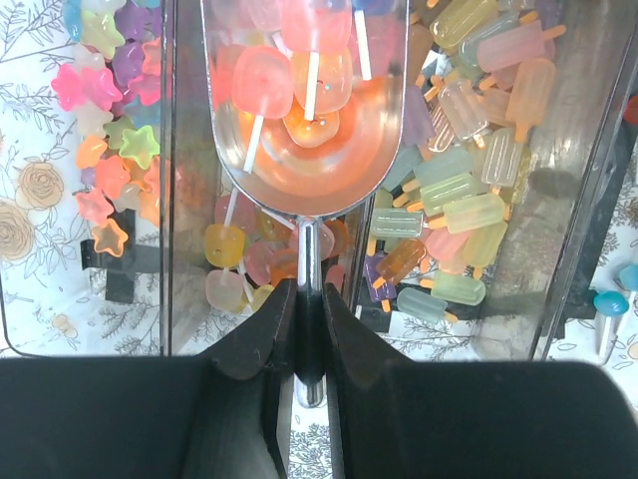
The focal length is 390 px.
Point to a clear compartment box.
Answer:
[167,200]

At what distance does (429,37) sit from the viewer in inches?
6.91

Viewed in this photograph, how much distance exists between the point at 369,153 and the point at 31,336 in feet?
0.84

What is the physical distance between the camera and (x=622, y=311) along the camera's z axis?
7.87 inches

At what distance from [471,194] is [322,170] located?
101mm

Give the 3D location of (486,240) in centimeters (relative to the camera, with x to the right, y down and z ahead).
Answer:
(8.9, -0.1, 19.6)

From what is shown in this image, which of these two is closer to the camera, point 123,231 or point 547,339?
point 547,339

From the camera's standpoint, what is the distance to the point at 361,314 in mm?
225

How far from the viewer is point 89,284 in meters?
0.24

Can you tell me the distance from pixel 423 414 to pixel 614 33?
0.17 metres

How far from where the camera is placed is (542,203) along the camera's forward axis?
0.593ft

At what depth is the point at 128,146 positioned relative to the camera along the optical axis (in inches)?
7.74

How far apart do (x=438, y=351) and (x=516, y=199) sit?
0.10 metres

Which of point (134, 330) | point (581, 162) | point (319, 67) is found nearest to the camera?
point (319, 67)

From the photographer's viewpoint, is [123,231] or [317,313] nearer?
[317,313]

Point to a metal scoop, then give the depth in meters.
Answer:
(304,150), 0.123 meters

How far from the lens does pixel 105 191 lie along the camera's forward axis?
20.6 centimetres

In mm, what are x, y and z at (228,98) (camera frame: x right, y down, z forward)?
(-25, -44, 118)

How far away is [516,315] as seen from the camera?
7.72 inches
